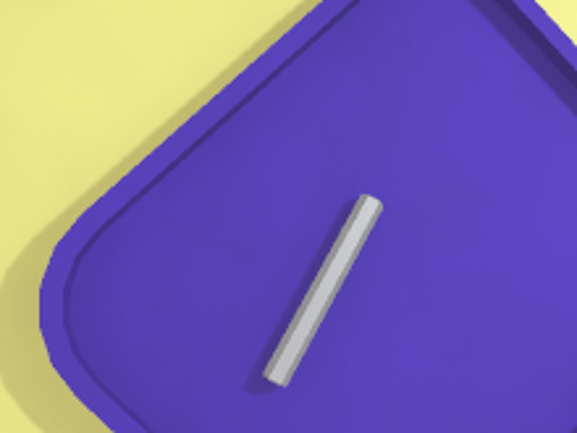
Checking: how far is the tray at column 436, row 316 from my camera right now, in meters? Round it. Approximately 0.22 m
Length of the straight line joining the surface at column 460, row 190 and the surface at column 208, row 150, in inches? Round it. Approximately 3 in
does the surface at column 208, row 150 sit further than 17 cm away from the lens Yes
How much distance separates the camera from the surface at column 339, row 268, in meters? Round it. Approximately 0.22 m
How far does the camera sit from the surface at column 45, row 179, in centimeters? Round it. Approximately 23 cm
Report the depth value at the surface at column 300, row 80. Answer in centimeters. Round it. Approximately 23 cm
